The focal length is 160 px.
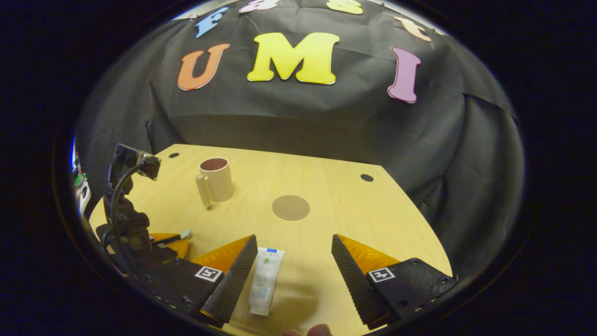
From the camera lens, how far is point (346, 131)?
569 mm

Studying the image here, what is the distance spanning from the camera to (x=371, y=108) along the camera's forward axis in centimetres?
50.4

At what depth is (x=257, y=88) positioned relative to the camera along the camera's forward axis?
1.686 feet

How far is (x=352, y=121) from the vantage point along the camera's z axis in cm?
54.3

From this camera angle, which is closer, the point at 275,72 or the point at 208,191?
the point at 208,191

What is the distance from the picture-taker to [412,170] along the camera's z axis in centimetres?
60.5

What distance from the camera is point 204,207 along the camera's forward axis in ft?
0.998

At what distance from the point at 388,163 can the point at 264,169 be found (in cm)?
55.7

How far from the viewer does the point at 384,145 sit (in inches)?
22.98

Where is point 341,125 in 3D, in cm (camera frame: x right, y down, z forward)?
(16.9, -19.1, 55.7)

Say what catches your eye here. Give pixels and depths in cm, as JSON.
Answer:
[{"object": "toothpaste", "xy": [264, 280], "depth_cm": 17.4}]

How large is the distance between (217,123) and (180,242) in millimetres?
565

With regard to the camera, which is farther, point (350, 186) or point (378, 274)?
point (350, 186)

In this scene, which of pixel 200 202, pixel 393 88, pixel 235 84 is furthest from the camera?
pixel 235 84

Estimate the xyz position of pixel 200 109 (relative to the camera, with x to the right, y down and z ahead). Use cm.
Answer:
(-44.0, -30.3, 53.4)

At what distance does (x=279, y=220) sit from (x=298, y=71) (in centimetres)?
57.3

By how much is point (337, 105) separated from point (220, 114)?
0.480 meters

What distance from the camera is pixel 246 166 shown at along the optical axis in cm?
50.5
